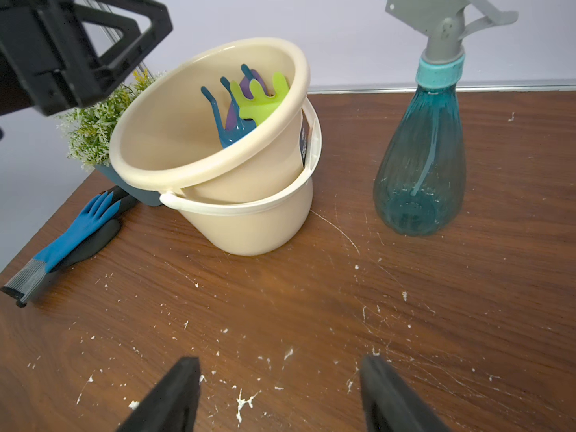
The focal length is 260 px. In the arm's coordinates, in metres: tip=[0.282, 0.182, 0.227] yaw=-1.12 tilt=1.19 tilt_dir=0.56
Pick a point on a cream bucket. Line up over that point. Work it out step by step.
Cream bucket: at (246, 223)
Where the gripper would land: (331, 429)
Error right in the picture: about -0.059 m
Error up in the picture: about 0.167 m
Picture right, in the arm's axes = (cos(yaw), sin(yaw)) = (cos(-1.12), sin(-1.12)) = (0.436, -0.900)
Picture up, in the arm's axes = (-sin(yaw), cos(yaw)) = (0.900, 0.436)
Move = error right * picture right + error up * picture up = -0.059 * (0.436, -0.900) + 0.167 * (0.900, 0.436) = (0.125, 0.126) m
Target = tip + move = (0.282, 0.182) + (0.125, 0.126) = (0.407, 0.308) m
Length of the move = sqrt(0.125^2 + 0.126^2) = 0.177 m
Lined up to begin with (within 0.02 m)? 0.177 >= 0.02, so no
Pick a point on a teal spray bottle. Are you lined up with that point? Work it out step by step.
Teal spray bottle: at (419, 165)
Where the gripper would land: (331, 429)
Error right in the picture: about 0.120 m
Error up in the picture: about 0.174 m
Picture right, in the arm's axes = (cos(yaw), sin(yaw)) = (cos(-1.12), sin(-1.12)) = (0.436, -0.900)
Picture up, in the arm's axes = (-sin(yaw), cos(yaw)) = (0.900, 0.436)
Move = error right * picture right + error up * picture up = 0.120 * (0.436, -0.900) + 0.174 * (0.900, 0.436) = (0.209, -0.032) m
Target = tip + move = (0.282, 0.182) + (0.209, -0.032) = (0.491, 0.150) m
Length of the move = sqrt(0.209^2 + (-0.032)^2) = 0.211 m
Lined up (within 0.02 m)? 0.211 >= 0.02, so no
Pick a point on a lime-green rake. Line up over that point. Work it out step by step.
Lime-green rake: at (260, 102)
Where the gripper would land: (331, 429)
Error right in the picture: about -0.025 m
Error up in the picture: about 0.288 m
Picture right, in the arm's axes = (cos(yaw), sin(yaw)) = (cos(-1.12), sin(-1.12)) = (0.436, -0.900)
Picture up, in the arm's axes = (-sin(yaw), cos(yaw)) = (0.900, 0.436)
Move = error right * picture right + error up * picture up = -0.025 * (0.436, -0.900) + 0.288 * (0.900, 0.436) = (0.248, 0.148) m
Target = tip + move = (0.282, 0.182) + (0.248, 0.148) = (0.530, 0.330) m
Length of the move = sqrt(0.248^2 + 0.148^2) = 0.289 m
Lined up to begin with (within 0.02 m)? 0.289 >= 0.02, so no
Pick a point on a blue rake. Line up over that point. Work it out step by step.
Blue rake: at (224, 134)
Where the gripper would land: (331, 429)
Error right in the picture: about -0.083 m
Error up in the picture: about 0.283 m
Picture right, in the arm's axes = (cos(yaw), sin(yaw)) = (cos(-1.12), sin(-1.12)) = (0.436, -0.900)
Picture up, in the arm's axes = (-sin(yaw), cos(yaw)) = (0.900, 0.436)
Move = error right * picture right + error up * picture up = -0.083 * (0.436, -0.900) + 0.283 * (0.900, 0.436) = (0.219, 0.198) m
Target = tip + move = (0.282, 0.182) + (0.219, 0.198) = (0.501, 0.380) m
Length of the move = sqrt(0.219^2 + 0.198^2) = 0.295 m
Lined up to begin with (within 0.02 m)? 0.295 >= 0.02, so no
